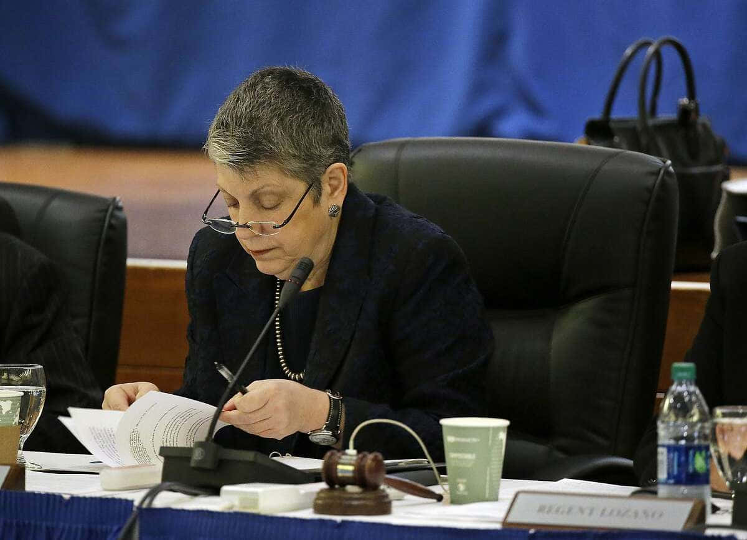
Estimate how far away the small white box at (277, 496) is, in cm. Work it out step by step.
Opposite edges: (219, 496), (316, 494)
Actual size: about 12.6 cm
Size in pixels = sqrt((316 - 219)^2 + (496 - 494)^2) = 97 px
Focal length: about 5210 px
Distance from the camera = focal length * actual size / size in pixels = 5210 * 12.6 / 97 = 676.8 cm
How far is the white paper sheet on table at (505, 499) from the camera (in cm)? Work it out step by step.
Opposite edges: (418, 519), (620, 486)
Actual size: about 27.0 cm
Size in pixels = sqrt((620 - 418)^2 + (519 - 486)^2) = 205 px
Distance from the camera = focal length * actual size / size in pixels = 5210 * 27.0 / 205 = 686.2 cm
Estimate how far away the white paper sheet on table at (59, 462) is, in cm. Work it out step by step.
Opposite edges: (23, 461), (105, 466)
Actual size: about 11.6 cm
Size in pixels = sqrt((105 - 23)^2 + (466 - 461)^2) = 82 px
Distance from the camera = focal length * actual size / size in pixels = 5210 * 11.6 / 82 = 737.0 cm
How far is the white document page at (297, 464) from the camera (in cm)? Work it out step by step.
Opposite edges: (272, 458), (322, 464)
Actual size: about 7.0 cm
Size in pixels = sqrt((322 - 272)^2 + (464 - 458)^2) = 50 px
Distance from the camera = focal length * actual size / size in pixels = 5210 * 7.0 / 50 = 729.4 cm
